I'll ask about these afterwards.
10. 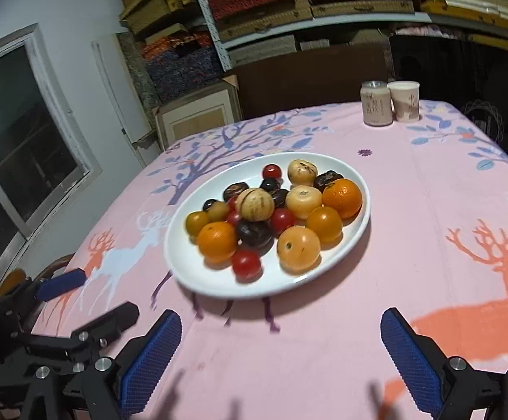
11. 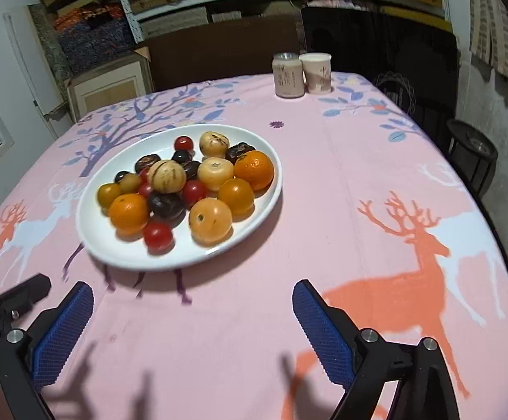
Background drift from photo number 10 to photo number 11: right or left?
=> left
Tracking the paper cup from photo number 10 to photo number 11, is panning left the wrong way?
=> no
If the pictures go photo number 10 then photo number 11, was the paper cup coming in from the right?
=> yes
